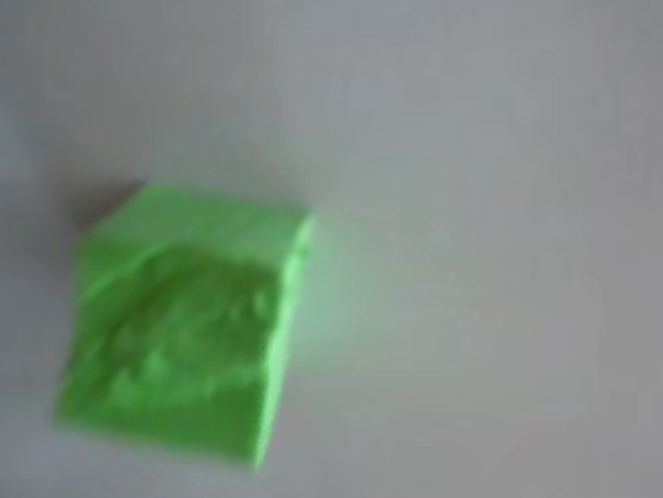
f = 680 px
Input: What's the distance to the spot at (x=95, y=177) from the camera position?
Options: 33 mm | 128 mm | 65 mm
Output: 128 mm
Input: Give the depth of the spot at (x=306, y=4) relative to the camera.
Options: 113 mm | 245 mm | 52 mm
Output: 113 mm
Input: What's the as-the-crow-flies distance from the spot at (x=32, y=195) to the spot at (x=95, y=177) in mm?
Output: 14 mm
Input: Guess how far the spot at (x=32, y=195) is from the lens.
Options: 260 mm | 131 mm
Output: 131 mm
